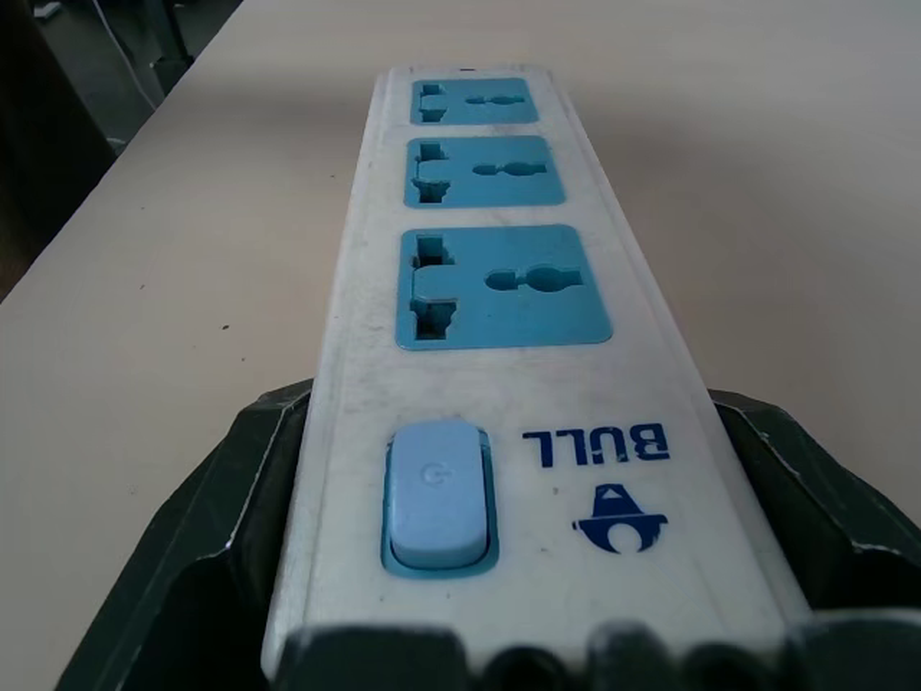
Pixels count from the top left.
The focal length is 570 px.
object length the switch: 0.7 inches
the switch span across: 0.4 inches
the switch depth from viewpoint: 2.5 inches
